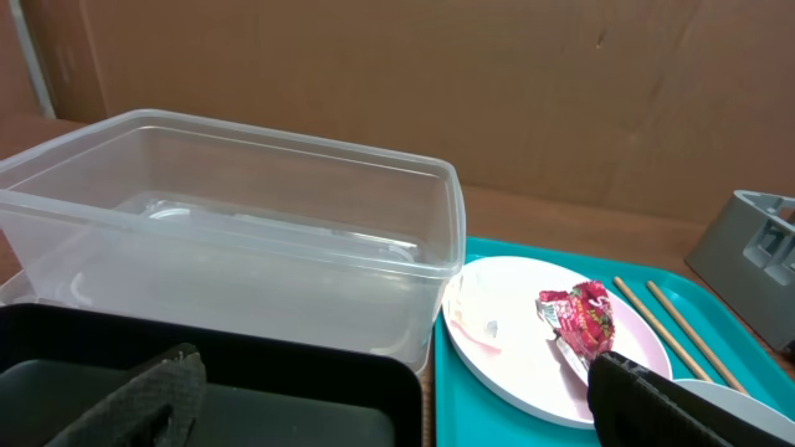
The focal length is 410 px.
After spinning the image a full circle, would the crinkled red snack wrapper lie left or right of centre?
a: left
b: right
b
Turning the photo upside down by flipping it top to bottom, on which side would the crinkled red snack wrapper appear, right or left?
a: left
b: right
b
